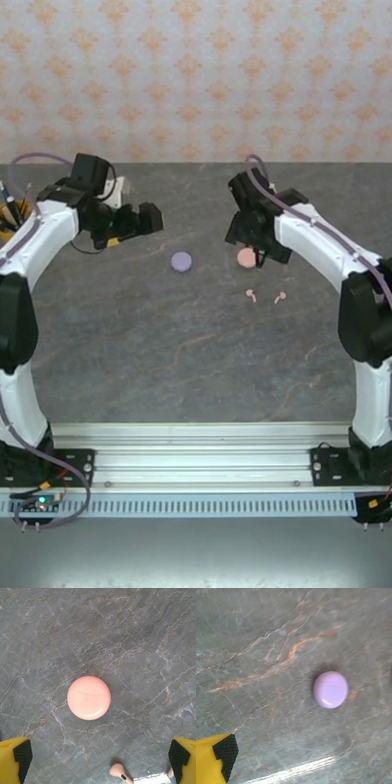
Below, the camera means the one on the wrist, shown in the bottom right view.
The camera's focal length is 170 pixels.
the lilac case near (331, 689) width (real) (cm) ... 4.9
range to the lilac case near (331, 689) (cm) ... 22.3
